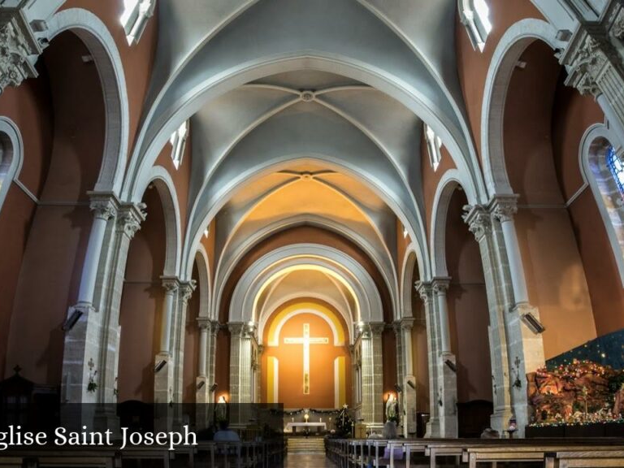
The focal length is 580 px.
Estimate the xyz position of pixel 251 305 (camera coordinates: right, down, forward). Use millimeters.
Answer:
(-2964, 3519, 28363)

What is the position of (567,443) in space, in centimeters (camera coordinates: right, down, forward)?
(255, 208, 579)

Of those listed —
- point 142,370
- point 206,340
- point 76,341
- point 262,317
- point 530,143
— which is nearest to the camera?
point 76,341

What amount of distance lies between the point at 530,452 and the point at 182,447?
11.7 ft

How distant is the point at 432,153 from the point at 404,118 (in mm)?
1676

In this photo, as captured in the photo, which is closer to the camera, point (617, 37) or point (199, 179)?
point (617, 37)

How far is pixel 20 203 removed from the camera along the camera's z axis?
12543 millimetres

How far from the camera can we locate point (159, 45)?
14460mm

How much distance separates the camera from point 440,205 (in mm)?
17439

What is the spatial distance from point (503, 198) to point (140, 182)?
8364mm

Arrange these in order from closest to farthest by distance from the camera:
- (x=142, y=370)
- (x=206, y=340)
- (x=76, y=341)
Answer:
(x=76, y=341), (x=142, y=370), (x=206, y=340)

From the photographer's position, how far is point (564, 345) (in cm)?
1232

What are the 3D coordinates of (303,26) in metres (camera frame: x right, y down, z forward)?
(-0.23, -5.46, 15.24)

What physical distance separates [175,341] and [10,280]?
22.1 ft

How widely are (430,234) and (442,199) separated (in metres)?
1.82

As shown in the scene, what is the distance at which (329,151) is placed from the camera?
821 inches

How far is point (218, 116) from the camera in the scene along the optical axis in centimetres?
1871

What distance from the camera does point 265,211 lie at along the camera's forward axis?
25.7 m

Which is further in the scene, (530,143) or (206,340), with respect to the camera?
(206,340)

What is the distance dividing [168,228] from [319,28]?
7.66m

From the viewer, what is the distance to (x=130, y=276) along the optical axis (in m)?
18.3

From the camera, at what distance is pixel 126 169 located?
13.3 meters

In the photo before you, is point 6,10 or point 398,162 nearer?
point 6,10
